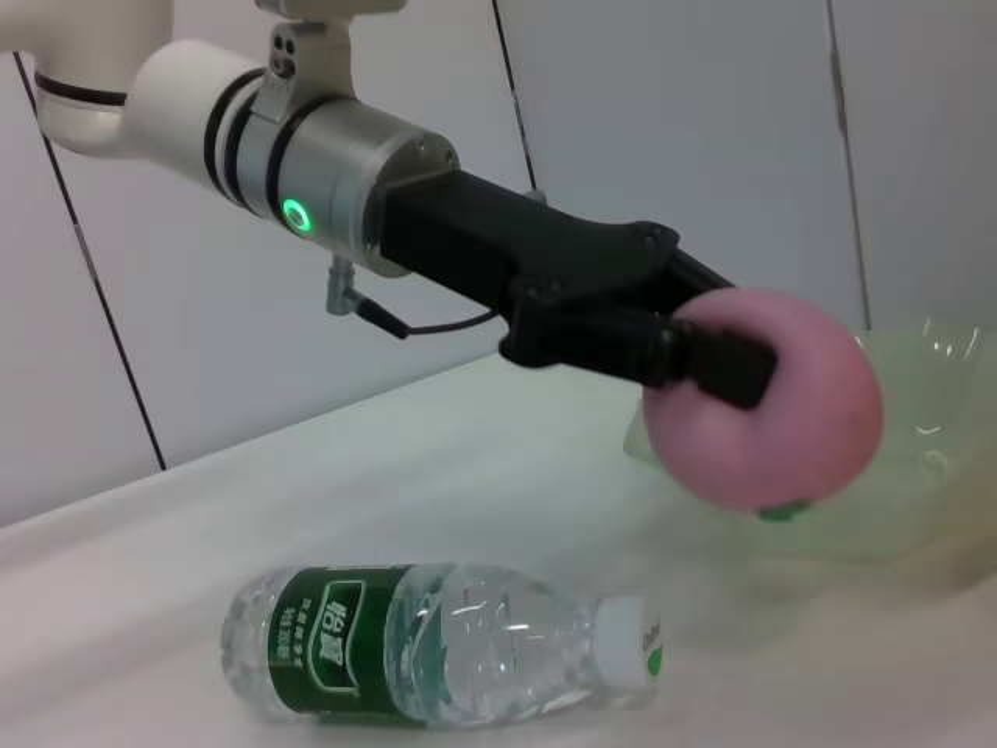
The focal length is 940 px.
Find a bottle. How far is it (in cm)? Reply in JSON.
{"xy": [438, 645], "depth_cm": 35.3}
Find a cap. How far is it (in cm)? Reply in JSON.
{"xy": [628, 624], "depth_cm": 33.8}
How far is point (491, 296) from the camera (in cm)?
33.7
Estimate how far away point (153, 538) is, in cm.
65.3
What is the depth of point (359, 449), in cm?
73.7
